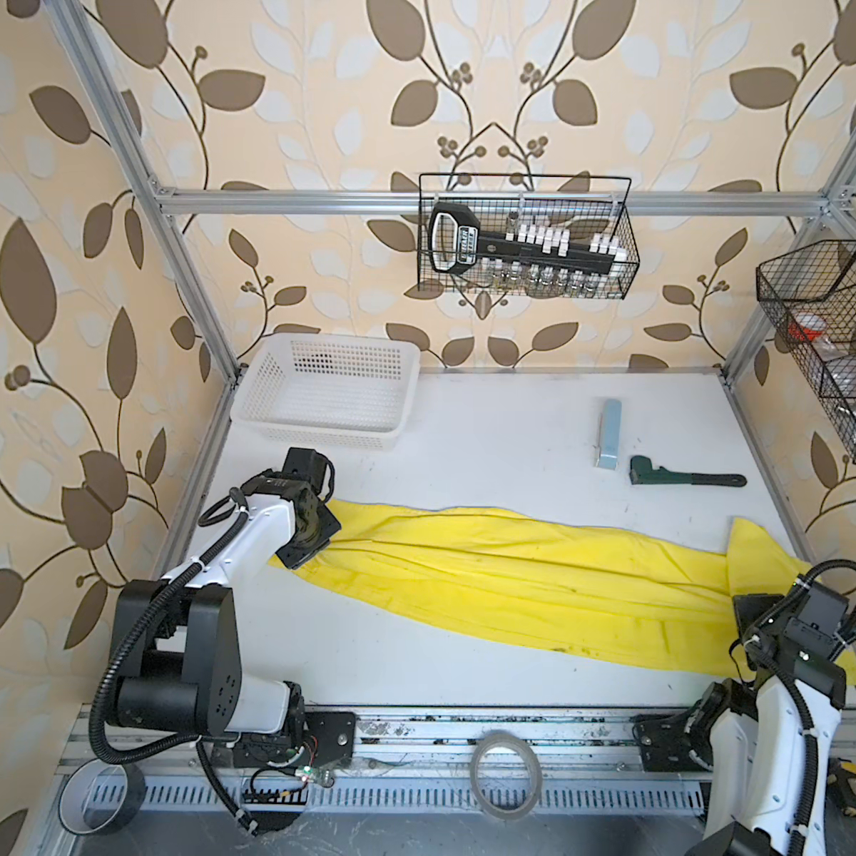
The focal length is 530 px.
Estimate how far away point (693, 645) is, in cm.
85.1
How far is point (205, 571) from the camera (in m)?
0.483
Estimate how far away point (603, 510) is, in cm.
99.9
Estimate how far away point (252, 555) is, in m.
0.538
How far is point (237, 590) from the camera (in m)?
0.501
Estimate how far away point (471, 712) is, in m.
0.783
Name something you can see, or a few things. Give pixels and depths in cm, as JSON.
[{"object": "green pipe wrench", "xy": [640, 470], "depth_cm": 103.3}, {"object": "white plastic basket", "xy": [302, 389], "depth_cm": 118.1}, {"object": "back black wire basket", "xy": [565, 235], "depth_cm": 83.1}, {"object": "clear tape roll", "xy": [501, 738], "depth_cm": 78.4}, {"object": "red white cup", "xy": [807, 327], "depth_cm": 82.6}, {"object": "black socket set holder", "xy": [457, 240], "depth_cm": 86.2}]
